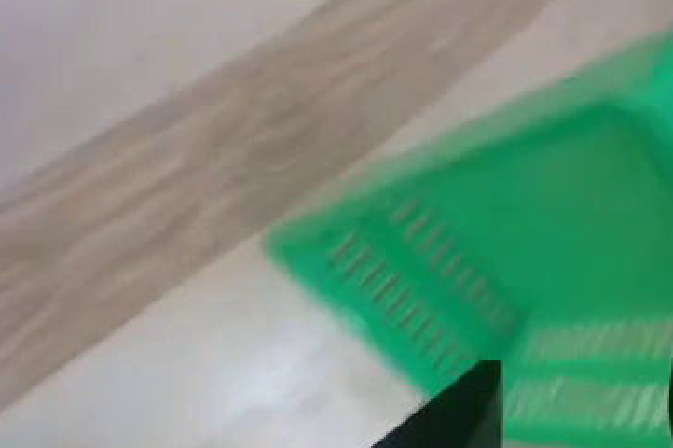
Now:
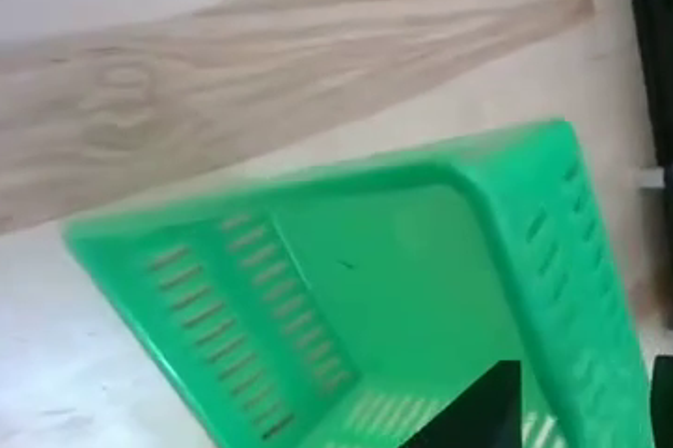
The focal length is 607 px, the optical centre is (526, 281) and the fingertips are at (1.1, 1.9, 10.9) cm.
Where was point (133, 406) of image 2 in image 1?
[348, 380]
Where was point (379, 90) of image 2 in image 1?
[482, 38]
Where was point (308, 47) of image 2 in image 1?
[410, 16]
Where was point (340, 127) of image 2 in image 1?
[455, 86]
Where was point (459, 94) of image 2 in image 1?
[556, 20]
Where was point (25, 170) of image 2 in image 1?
[220, 199]
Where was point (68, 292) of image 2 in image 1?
[273, 295]
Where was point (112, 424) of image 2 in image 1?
[336, 397]
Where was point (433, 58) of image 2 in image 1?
out of view
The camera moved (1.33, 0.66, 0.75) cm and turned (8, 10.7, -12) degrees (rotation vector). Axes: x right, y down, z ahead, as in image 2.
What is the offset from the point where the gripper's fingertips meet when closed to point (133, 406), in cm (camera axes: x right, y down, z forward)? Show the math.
Same point in image 1: (348, 380)
Lens distortion: too large to triangulate
Depth ≈ 19.3 cm
Right of the camera = (x - centre x) × depth / focal length = (133 - 526) × 19.3 / 607 = -12.5 cm
Down from the camera = (y - centre y) × depth / focal length = (406 - 281) × 19.3 / 607 = 4.0 cm
From the fingertips = (right, down, depth) - fingertips = (-12.5, 4.0, 19.3) - (1.1, 1.9, 10.9) = (-13.6, 2.1, 8.4) cm
Is that point where the fingertips would close? no
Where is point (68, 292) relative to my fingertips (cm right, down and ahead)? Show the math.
Same point in image 1: (273, 295)
Lens distortion: too large to triangulate
Depth ≈ 17.8 cm
Right of the camera ≈ -13.6 cm
Down from the camera ≈ 0.3 cm
From the fingertips = (right, down, depth) - fingertips = (-13.6, 0.3, 17.8) - (1.1, 1.9, 10.9) = (-14.7, -1.6, 6.9) cm
Is that point where the fingertips would close? no
